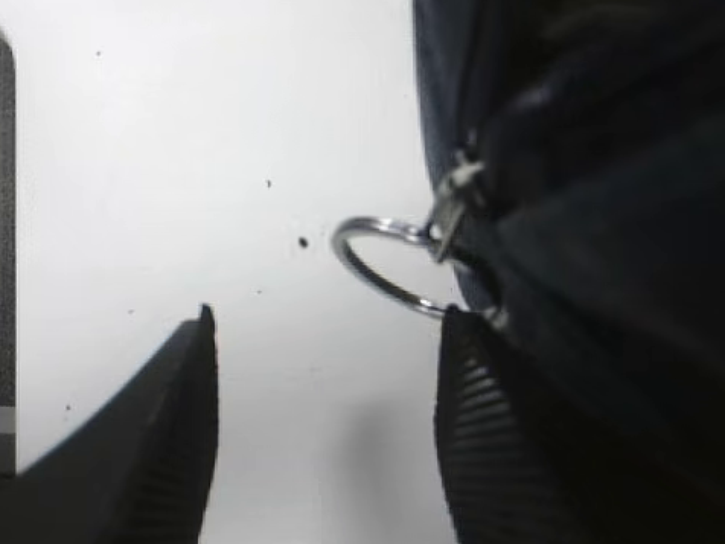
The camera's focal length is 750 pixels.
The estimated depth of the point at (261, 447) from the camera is 19.2 cm.
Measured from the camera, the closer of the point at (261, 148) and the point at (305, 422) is the point at (305, 422).
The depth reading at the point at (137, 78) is 25.2 cm.
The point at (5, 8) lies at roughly 27.6 cm from the camera.
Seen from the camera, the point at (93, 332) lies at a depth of 21.2 cm.
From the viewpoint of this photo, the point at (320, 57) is 24.5 cm away.
